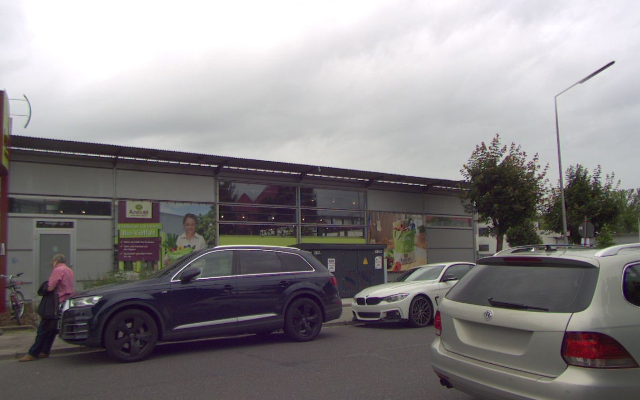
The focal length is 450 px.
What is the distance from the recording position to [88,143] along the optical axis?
14386 millimetres

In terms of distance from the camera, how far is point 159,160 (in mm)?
15747

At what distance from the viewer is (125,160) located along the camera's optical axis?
15.3 metres

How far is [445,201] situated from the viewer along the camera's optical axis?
24.5m

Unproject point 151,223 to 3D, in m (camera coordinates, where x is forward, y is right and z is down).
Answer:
(15.54, -6.05, 0.80)

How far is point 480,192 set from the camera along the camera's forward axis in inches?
797

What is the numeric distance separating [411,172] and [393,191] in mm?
1717

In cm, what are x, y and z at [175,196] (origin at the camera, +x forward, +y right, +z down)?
(1620, -538, -12)

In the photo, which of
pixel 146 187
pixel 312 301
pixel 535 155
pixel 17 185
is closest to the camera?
pixel 312 301

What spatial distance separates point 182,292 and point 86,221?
9.51 meters

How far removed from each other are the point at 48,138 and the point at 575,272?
14951 mm

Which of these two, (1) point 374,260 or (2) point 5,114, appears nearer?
(2) point 5,114

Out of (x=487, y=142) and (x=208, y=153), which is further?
(x=487, y=142)

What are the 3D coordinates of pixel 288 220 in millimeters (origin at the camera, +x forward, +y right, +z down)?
(18851, -1380, 851)

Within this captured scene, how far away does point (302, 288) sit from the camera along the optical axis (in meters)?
8.01

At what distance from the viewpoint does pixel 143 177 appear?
615 inches

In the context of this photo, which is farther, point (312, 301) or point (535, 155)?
point (535, 155)

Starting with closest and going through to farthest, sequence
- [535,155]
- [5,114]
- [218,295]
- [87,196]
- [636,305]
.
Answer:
1. [636,305]
2. [218,295]
3. [5,114]
4. [87,196]
5. [535,155]

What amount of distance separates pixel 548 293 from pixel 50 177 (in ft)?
49.3

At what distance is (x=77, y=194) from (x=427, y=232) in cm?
1657

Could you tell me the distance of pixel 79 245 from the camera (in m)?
14.2

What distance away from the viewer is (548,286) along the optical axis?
3.12 m

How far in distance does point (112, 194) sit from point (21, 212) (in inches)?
110
